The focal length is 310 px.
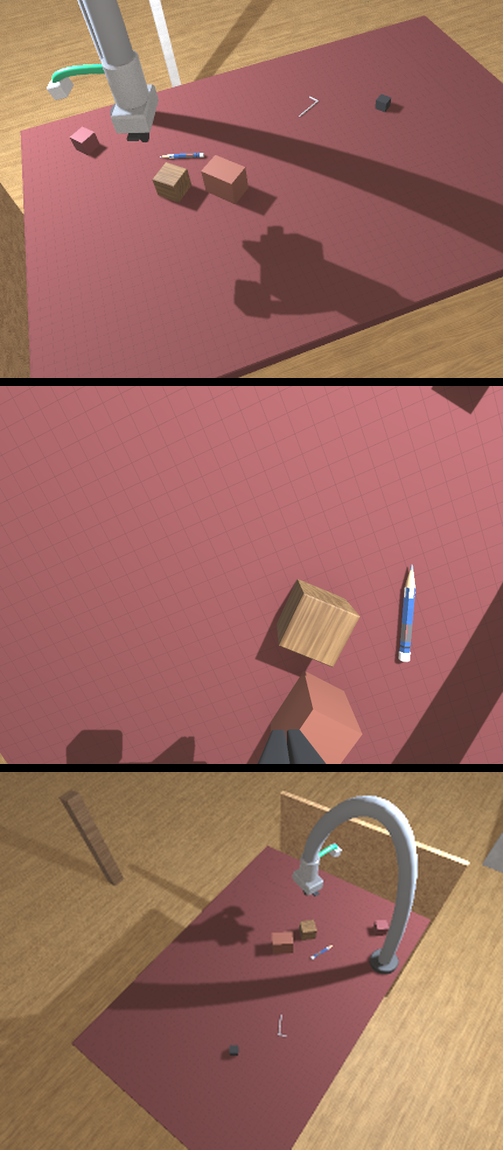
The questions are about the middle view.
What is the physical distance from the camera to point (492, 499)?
0.876ft

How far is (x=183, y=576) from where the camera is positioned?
0.964 ft

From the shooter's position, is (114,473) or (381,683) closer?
(114,473)

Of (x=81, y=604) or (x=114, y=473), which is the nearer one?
(x=114, y=473)

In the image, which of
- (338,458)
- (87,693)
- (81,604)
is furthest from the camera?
(87,693)

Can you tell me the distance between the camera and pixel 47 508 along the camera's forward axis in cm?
28.4

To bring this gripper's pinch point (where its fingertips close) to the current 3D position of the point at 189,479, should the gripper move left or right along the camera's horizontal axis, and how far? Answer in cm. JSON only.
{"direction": "left", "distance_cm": 7.0}

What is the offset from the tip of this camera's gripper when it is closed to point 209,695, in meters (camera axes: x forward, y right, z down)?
(0.195, -0.058, 0.058)

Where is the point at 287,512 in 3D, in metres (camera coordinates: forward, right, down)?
(0.277, 0.032, -0.056)

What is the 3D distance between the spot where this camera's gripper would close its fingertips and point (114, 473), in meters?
0.26

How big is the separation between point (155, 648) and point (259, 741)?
0.497ft

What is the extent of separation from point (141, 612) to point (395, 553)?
0.25 metres

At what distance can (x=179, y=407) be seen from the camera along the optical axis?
260mm

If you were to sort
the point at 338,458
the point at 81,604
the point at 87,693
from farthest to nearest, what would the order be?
the point at 87,693 > the point at 81,604 > the point at 338,458

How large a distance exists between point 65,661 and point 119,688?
0.06 metres

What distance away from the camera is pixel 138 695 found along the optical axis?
1.068ft

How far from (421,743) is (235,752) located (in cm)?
19.9

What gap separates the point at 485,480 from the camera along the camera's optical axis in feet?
0.87

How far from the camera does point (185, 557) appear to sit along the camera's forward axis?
0.29 m

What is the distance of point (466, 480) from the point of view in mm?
264

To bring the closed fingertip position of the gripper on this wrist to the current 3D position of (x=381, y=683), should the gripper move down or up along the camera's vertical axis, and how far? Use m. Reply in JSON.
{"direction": "down", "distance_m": 0.043}

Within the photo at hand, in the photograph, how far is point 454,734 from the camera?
1.054ft

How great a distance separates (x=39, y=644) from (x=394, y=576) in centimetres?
36.1

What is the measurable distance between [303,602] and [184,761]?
0.788ft

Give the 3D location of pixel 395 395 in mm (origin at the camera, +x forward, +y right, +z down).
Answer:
(252, 118, -147)

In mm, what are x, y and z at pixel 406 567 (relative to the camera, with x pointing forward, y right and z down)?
(284, 143, -7)
